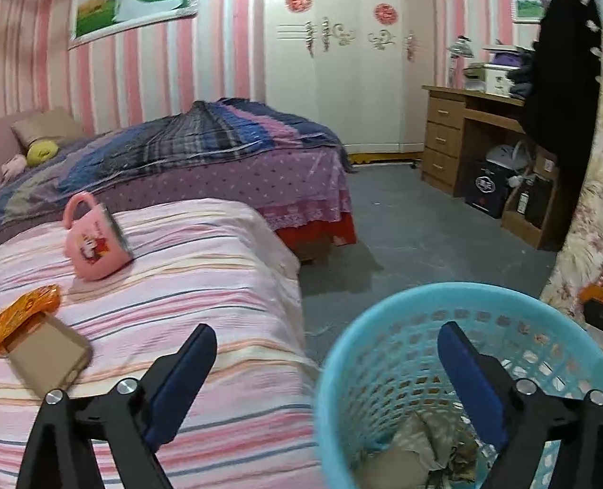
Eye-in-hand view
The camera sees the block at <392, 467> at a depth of 23.2 centimetres.
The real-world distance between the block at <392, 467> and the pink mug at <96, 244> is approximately 39.0 centimetres.
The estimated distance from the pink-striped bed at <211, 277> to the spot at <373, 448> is 27.1 centimetres.
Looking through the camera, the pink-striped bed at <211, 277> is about 27.2 centimetres away.
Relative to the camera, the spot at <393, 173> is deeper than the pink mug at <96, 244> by 192.4 centimetres.
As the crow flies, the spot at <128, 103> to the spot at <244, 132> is 210.6 centimetres.
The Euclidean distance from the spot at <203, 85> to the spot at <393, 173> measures 185.9 centimetres.
